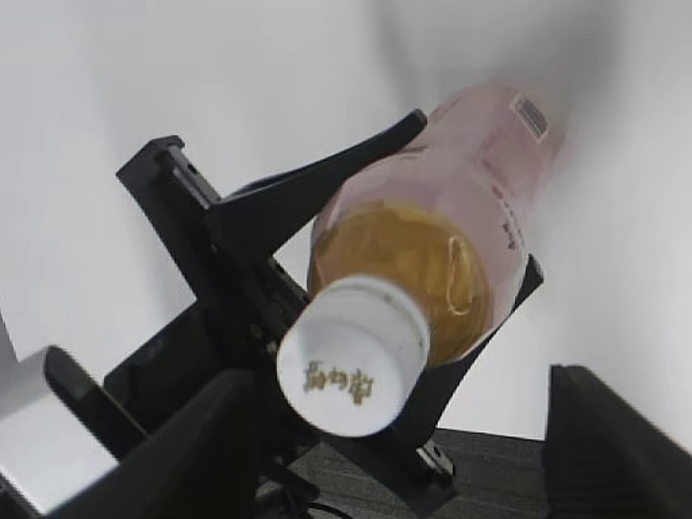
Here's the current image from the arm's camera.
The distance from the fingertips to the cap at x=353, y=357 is 1.8 centimeters.
